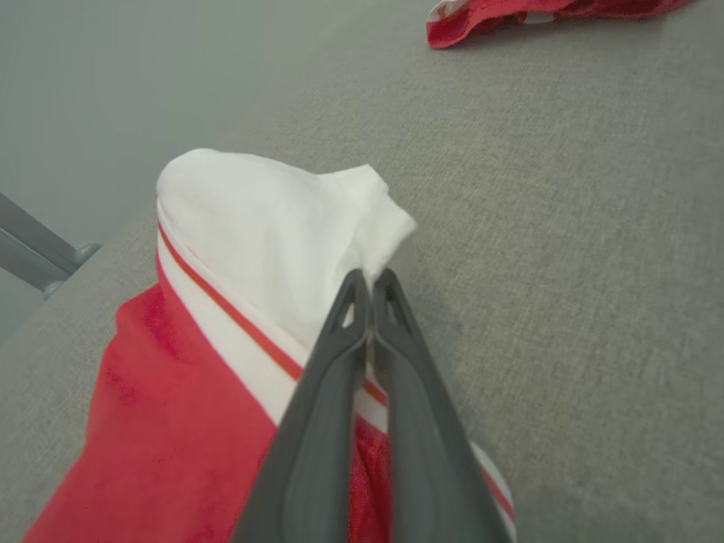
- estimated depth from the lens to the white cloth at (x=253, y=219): 14.1 cm
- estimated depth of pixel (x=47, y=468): 15.5 cm
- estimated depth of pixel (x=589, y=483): 10.4 cm
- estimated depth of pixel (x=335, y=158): 23.0 cm
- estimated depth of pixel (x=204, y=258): 14.5 cm
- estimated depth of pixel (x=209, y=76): 60.1 cm
